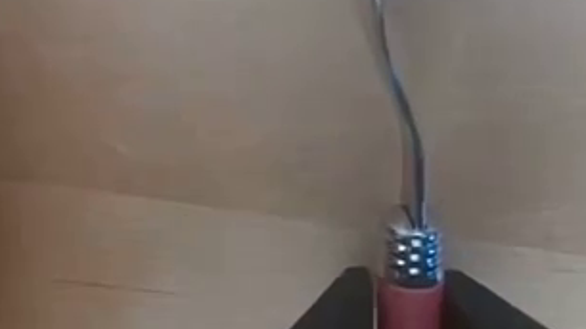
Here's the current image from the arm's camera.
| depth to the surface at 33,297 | 4.5 inches |
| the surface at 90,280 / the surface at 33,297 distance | 0.5 inches |
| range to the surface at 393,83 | 3.7 inches |
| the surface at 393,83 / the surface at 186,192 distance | 1.5 inches |
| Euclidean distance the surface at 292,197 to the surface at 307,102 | 0.6 inches |
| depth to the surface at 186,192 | 4.1 inches |
